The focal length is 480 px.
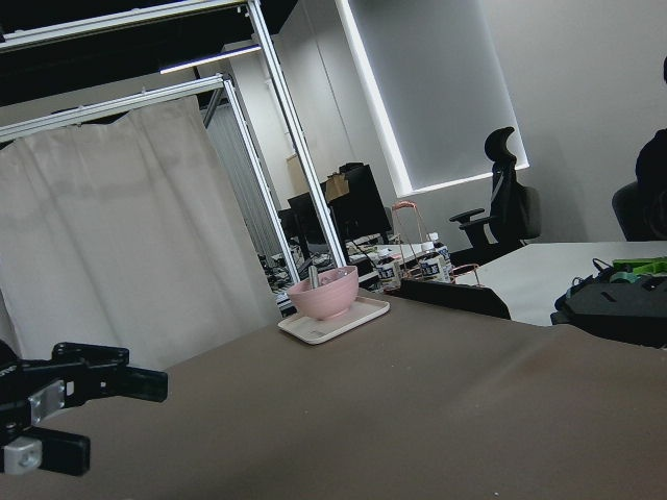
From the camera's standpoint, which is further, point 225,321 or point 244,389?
point 225,321

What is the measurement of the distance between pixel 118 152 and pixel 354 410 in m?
1.54

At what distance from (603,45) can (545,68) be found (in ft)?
1.19

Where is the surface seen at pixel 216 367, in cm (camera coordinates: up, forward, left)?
(-28.5, 115.5, 28.4)

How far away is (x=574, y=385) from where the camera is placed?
569 millimetres

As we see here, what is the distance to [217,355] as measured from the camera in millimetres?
1263

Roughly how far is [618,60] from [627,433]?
8.096 feet

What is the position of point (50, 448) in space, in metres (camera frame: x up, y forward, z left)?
(-0.154, 0.370, 0.219)

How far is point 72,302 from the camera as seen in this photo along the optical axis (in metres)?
1.74

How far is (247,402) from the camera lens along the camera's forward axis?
2.854 feet

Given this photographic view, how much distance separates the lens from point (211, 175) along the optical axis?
193.0 centimetres

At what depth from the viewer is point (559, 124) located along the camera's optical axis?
2778 millimetres

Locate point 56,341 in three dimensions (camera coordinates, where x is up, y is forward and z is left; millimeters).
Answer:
(-331, 1716, 991)

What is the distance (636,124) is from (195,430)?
2.52 meters

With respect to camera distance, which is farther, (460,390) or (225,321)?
(225,321)

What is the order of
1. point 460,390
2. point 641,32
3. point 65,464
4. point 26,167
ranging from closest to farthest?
point 65,464 < point 460,390 < point 26,167 < point 641,32

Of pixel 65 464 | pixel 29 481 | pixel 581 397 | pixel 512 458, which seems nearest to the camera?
pixel 65 464

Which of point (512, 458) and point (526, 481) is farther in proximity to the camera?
point (512, 458)

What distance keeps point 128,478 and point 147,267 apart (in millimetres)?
1205

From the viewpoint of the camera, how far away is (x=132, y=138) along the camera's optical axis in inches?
72.75

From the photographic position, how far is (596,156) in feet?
8.67

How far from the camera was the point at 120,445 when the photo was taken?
876 millimetres

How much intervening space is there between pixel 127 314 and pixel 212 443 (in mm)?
1196
